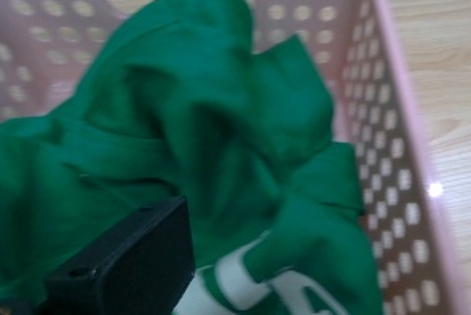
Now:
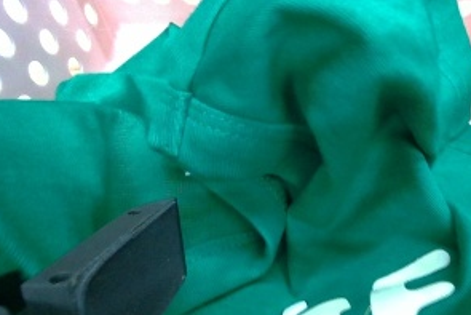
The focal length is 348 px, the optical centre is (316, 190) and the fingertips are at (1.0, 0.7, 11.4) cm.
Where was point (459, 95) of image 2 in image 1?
[311, 118]
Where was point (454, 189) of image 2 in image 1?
[313, 185]
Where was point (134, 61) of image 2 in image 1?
[62, 107]
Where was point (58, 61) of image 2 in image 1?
out of view
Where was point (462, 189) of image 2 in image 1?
[319, 185]
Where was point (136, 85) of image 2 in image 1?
[59, 124]
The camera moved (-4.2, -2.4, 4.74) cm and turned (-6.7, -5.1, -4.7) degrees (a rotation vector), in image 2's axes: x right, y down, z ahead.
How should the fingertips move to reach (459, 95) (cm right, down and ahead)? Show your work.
Match in image 1: (311, 118)
Lens distortion: small
Corrected for the turn = (311, 118) rotated by (6.7, 5.1, 4.7) degrees = (350, 75)
Disparity in x = 350 − 459 = -109 px
Pixels from centre = 350 − 316 = 34 px
Depth = (focal length × move right − pixels from centre × move ahead) ÷ disparity = (348 × (-4.2) − 34 × 4.74) ÷ (-109) = (-1461.6 − 161.16) ÷ (-109) = -1622.76 ÷ (-109) = 14.9 cm
Right of the camera = (x − centre x) × depth ÷ focal length = (459 − 316) × 14.9 ÷ 348 = 6.1 cm
Down from the camera = (y − centre y) × depth ÷ focal length = (95 − 190) × 14.9 ÷ 348 = -4.1 cm
Offset = (right, down, depth) − fingertips = (6.1, -4.1, 14.9) − (1.0, 0.7, 11.4) = (5.1, -4.8, 3.5) cm
If I closed now, would that point be between the fingertips? no
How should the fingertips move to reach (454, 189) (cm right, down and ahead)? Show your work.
Match in image 1: (313, 185)
Lens distortion: small
Corrected for the turn = (313, 185) rotated by (6.7, 5.1, 4.7) degrees = (346, 145)
Disparity in x = 346 − 454 = -108 px
Pixels from centre = 346 − 316 = 30 px
Depth = (focal length × move right − pixels from centre × move ahead) ÷ disparity = (348 × (-4.2) − 30 × 4.74) ÷ (-108) = (-1461.6 − 142.2) ÷ (-108) = -1603.8 ÷ (-108) = 14.8 cm
Right of the camera = (x − centre x) × depth ÷ focal length = (454 − 316) × 14.8 ÷ 348 = 5.9 cm
Down from the camera = (y − centre y) × depth ÷ focal length = (189 − 190) × 14.8 ÷ 348 = 0.0 cm
Offset = (right, down, depth) − fingertips = (5.9, 0.0, 14.8) − (1.0, 0.7, 11.4) = (4.9, -0.7, 3.4) cm
If I closed now, would that point be between the fingertips? no
